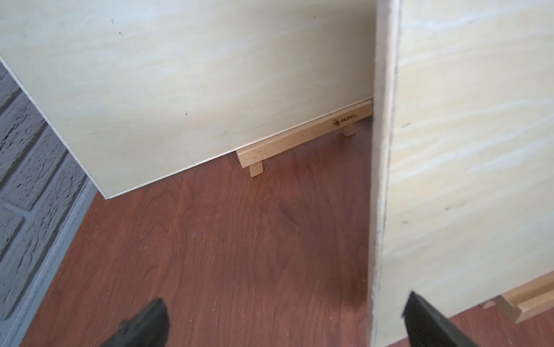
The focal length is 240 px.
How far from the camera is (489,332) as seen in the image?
233 mm

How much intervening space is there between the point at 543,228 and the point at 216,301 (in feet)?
0.955

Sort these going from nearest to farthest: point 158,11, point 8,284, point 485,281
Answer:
point 485,281, point 158,11, point 8,284

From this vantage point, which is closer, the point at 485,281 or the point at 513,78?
the point at 513,78

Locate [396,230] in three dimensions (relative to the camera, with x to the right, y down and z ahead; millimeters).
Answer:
(60, 27, 120)

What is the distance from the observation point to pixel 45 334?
27.6 centimetres

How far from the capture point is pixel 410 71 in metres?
0.078

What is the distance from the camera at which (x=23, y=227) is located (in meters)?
0.317

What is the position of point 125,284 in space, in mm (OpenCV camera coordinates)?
(-174, 119, 293)

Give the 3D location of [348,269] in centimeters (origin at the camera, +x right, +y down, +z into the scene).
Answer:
(8.2, 10.2, 27.5)

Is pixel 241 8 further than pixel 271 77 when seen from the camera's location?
No

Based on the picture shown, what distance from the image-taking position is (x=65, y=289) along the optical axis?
299mm

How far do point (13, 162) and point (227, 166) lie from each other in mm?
244

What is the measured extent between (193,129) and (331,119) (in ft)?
0.565

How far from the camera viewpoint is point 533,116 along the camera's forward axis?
103mm

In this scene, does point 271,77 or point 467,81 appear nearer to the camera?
point 467,81

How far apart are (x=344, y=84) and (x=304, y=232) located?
0.614 ft

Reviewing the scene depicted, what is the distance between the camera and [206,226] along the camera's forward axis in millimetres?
318

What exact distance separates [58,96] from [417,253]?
0.315m

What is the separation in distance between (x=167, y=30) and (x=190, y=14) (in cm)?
2.5

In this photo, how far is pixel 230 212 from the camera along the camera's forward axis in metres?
0.324

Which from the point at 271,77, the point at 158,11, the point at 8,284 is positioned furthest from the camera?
the point at 8,284

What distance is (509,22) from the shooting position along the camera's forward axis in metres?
0.077
